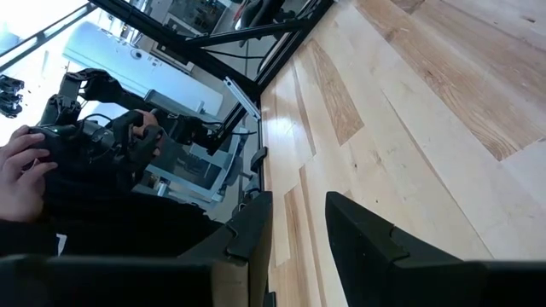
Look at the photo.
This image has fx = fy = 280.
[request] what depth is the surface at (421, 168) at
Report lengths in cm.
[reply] 28.0 cm
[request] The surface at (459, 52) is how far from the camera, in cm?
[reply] 29.9 cm
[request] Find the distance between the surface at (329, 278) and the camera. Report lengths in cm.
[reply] 31.6 cm
